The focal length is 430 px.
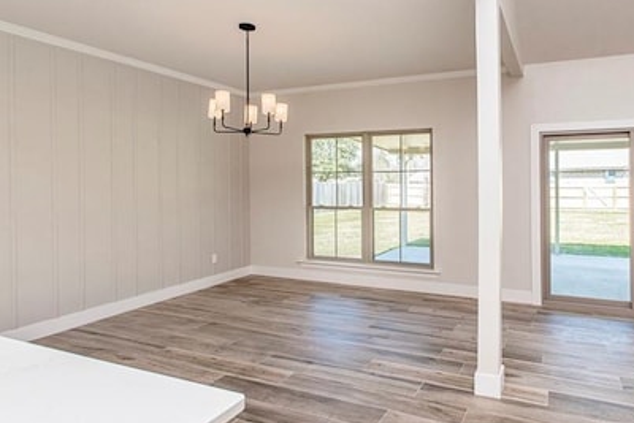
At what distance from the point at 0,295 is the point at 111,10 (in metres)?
2.52

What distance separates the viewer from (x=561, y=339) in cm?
356

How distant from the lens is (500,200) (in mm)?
2658

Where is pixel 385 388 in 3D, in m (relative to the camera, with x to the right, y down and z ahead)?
(0.48, 1.17, 2.93)

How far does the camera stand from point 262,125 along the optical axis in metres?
6.46

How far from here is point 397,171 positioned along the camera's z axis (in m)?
5.61

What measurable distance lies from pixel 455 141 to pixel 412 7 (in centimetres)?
222

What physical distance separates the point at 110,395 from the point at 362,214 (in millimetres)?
4866

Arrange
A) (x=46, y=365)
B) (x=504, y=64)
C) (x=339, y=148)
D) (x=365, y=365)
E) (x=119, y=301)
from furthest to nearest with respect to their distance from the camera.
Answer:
1. (x=339, y=148)
2. (x=119, y=301)
3. (x=504, y=64)
4. (x=365, y=365)
5. (x=46, y=365)

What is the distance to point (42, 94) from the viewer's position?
4.26 meters

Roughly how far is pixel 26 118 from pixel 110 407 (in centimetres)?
390

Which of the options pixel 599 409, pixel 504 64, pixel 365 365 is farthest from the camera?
pixel 504 64

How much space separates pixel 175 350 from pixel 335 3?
119 inches

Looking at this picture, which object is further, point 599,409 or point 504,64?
point 504,64

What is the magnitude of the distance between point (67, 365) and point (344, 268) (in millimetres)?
4684

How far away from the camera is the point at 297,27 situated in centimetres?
376

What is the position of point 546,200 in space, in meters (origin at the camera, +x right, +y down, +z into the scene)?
(2.57, -0.13, 4.54)

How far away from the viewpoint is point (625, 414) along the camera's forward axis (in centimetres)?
240

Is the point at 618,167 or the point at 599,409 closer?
the point at 599,409

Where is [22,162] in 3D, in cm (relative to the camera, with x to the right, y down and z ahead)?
(-250, -45, 417)

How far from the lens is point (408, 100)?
5.35 metres

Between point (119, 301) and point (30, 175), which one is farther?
point (119, 301)

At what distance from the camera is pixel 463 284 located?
201 inches
